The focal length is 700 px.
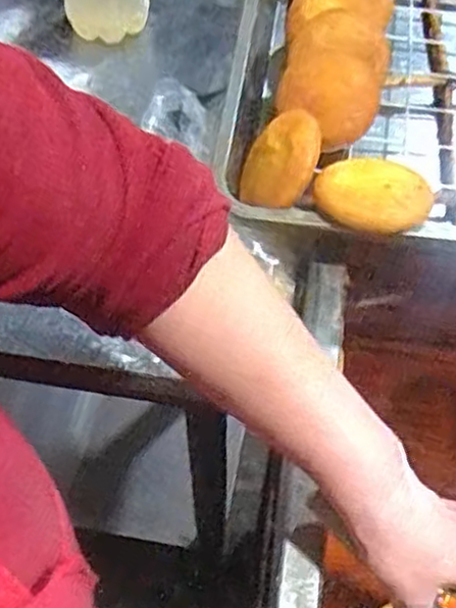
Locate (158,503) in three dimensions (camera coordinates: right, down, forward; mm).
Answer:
(-113, 327, 1113)

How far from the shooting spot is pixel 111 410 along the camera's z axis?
3.746 feet

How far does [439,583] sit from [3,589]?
0.250m

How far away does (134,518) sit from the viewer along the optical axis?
1115 millimetres

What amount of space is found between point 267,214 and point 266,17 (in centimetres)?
27.0

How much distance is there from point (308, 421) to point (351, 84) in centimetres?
33.5

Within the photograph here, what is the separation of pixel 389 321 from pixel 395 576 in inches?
12.82

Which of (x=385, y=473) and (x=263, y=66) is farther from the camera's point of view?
(x=263, y=66)

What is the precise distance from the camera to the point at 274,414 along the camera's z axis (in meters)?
0.371

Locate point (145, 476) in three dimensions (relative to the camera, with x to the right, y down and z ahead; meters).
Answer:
(-0.136, 0.285, 1.124)

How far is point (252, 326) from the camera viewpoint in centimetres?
37.3

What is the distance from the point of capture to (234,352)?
1.211 feet

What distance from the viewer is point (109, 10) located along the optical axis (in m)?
0.829

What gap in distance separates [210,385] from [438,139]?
0.368m

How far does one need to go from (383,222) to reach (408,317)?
0.164 m

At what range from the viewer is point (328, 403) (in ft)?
1.234

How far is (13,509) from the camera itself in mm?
286

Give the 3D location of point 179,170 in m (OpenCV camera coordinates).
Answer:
(-0.025, -0.065, 0.365)

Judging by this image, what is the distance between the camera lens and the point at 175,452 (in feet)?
3.663

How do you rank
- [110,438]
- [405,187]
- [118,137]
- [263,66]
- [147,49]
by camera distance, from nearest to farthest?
[118,137] → [405,187] → [263,66] → [147,49] → [110,438]

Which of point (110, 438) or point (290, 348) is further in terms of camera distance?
point (110, 438)

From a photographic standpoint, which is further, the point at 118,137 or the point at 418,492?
the point at 418,492

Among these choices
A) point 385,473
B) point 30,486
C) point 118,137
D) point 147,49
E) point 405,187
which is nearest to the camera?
point 30,486
